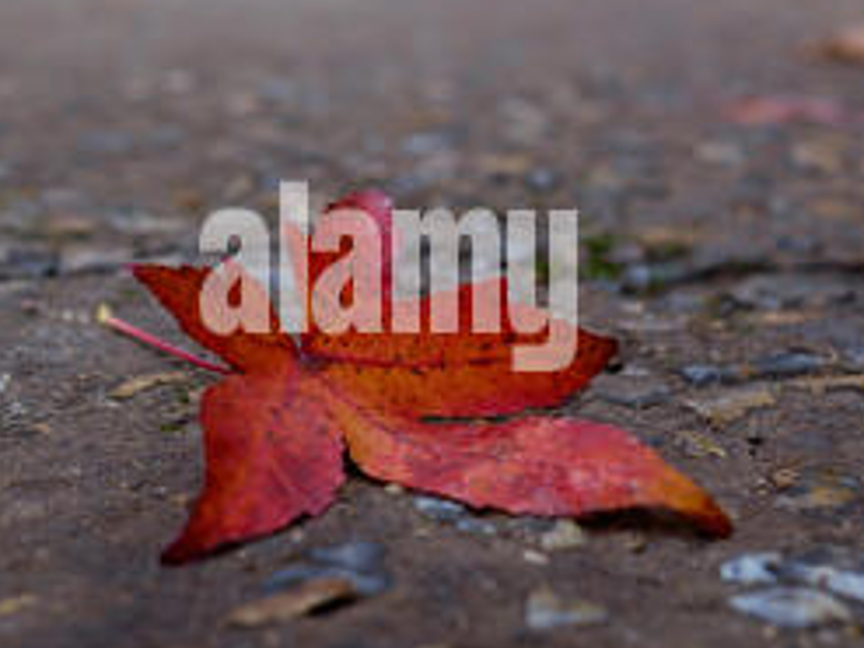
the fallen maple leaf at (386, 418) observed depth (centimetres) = 24.6
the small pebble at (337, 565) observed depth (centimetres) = 22.3
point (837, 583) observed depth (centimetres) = 22.1
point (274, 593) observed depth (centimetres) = 21.7
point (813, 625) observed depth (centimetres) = 21.2
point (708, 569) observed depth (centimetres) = 22.4
